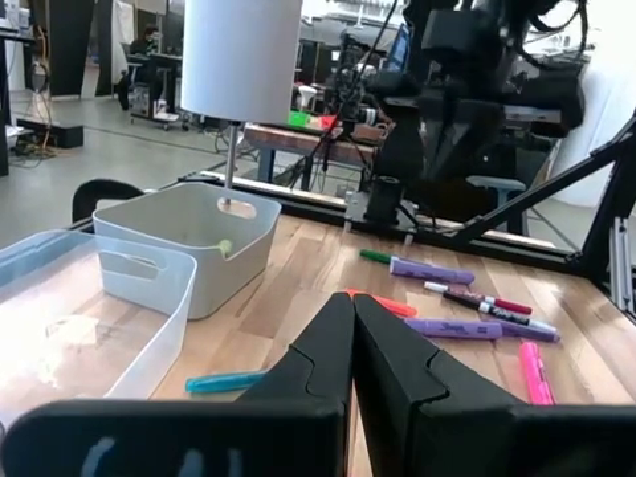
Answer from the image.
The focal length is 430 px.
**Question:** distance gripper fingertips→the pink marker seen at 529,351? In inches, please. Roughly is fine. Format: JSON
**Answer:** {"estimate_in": 16}

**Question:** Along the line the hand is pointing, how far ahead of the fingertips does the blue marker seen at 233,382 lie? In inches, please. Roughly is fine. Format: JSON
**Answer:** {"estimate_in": 7}

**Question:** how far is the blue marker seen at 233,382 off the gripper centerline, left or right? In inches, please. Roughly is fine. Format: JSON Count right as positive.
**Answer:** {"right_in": -3}

